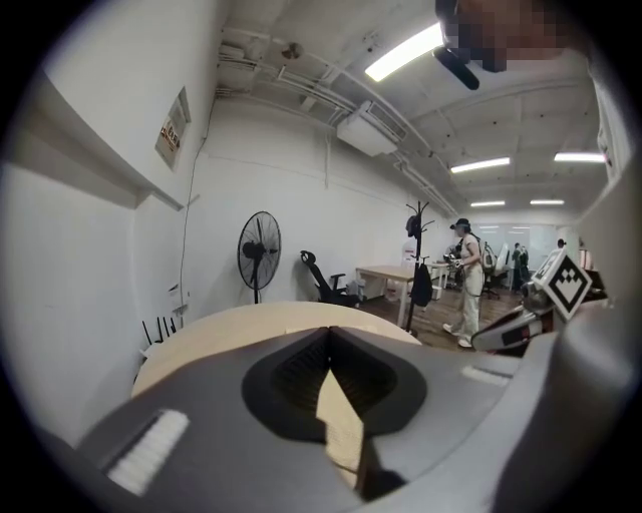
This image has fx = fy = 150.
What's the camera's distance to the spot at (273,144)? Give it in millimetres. roughly 1706 millimetres
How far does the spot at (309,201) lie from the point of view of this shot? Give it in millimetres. roughly 2066 millimetres
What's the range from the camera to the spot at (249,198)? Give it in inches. roughly 64 inches
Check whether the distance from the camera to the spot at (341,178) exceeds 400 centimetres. no
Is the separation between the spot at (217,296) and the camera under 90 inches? yes
